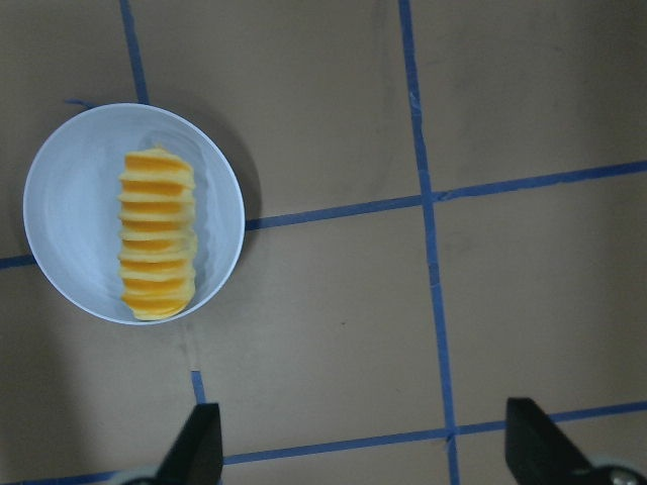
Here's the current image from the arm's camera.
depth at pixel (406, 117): 42.3 centimetres
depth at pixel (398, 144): 42.8 centimetres
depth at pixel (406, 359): 46.2 centimetres
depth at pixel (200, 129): 42.9 centimetres
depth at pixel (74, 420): 47.7 centimetres
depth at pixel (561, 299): 45.1 centimetres
